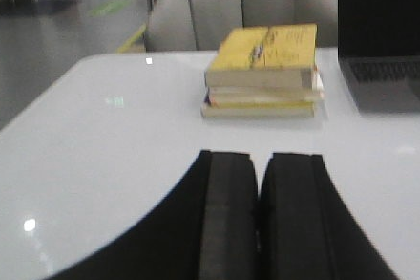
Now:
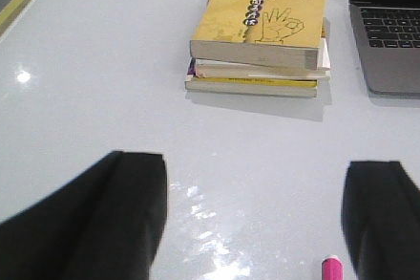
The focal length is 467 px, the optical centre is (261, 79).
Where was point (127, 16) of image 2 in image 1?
[148, 77]
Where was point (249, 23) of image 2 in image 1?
[253, 59]
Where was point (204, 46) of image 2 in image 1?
[217, 75]
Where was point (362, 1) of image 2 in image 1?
[348, 55]
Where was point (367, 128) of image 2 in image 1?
[360, 133]
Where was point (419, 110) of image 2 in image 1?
[404, 120]
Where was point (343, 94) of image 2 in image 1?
[337, 113]
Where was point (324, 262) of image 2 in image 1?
hidden
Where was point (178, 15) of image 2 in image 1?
[192, 75]
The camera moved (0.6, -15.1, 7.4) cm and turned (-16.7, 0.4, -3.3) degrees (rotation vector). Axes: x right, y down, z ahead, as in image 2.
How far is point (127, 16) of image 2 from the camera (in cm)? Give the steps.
In image 1: (148, 77)
Lens distortion: small
With the camera's turn undone = (148, 77) rotated by (16.7, -0.4, 3.3) degrees = (143, -70)
Shift in y = -70 - 16 = -86 px
Pixels from centre = -70 - 79 = -149 px
Depth = (focal length * move down - pixels from centre * move ahead) / shift = (467 * (-15.1) - (-149) * 7.4) / (-86) = (-7051.7 - (-1102.6)) / (-86) = -5949.1 / (-86) = 69.2 cm
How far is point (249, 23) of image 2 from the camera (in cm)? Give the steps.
In image 1: (253, 59)
Lens distortion: small
With the camera's turn undone = (253, 59) rotated by (16.7, -0.4, 3.3) degrees = (254, -84)
Shift in y = -84 - 23 = -107 px
Pixels from centre = -84 - 79 = -163 px
Depth = (focal length * move down - pixels from centre * move ahead) / shift = (467 * (-15.1) - (-163) * 7.4) / (-107) = (-7051.7 - (-1206.2)) / (-107) = -5845.5 / (-107) = 54.6 cm
